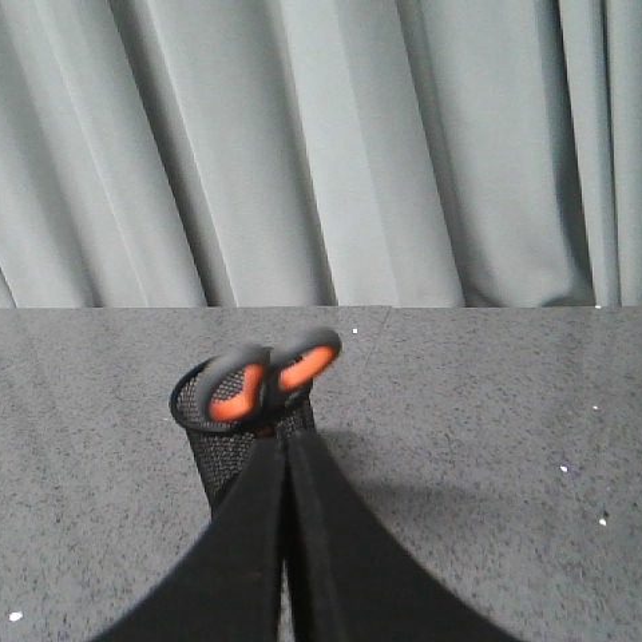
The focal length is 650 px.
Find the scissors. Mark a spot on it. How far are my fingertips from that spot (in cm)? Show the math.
Where the fingertips would meet: pixel (293, 484), depth ≈ 11.7 cm
Scissors: pixel (253, 381), depth ≈ 33.2 cm
Forward = object depth - fingertip depth = 33.2 - 11.7 = 21.5 cm
Right of the fingertips ≈ -1.9 cm
Down from the fingertips ≈ 0.6 cm
Straight-line distance = sqrt(forward^2 + right^2 + down^2) = sqrt(21.5^2 + (-1.9)^2 + 0.6^2) = 21.6 cm
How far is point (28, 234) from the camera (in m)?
0.768
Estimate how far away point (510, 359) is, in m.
0.538
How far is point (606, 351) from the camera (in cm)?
52.2
